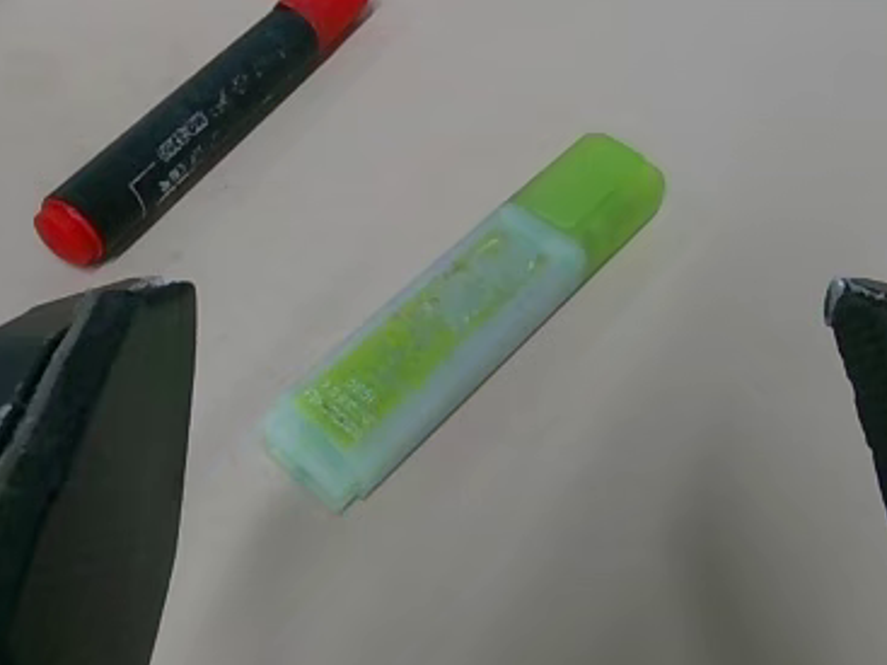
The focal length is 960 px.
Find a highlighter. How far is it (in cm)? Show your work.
Location: (363, 409)
Edge pixels: (426, 273), (508, 357)
Span in pixels = sqrt((508 - 426)^2 + (357 - 273)^2) = 117 px
Actual span ≈ 2.2 cm
Distance from the camera = focal length * actual span / span in pixels = 960 * 2.2 / 117 = 18.1 cm
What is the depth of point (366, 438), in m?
0.163
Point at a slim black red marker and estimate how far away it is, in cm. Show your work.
Location: (117, 197)
Edge pixels: (183, 85), (233, 144)
Span in pixels = sqrt((233 - 183)^2 + (144 - 85)^2) = 77 px
Actual span ≈ 1.7 cm
Distance from the camera = focal length * actual span / span in pixels = 960 * 1.7 / 77 = 21.2 cm
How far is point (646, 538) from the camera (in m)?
0.158
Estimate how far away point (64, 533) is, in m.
0.061
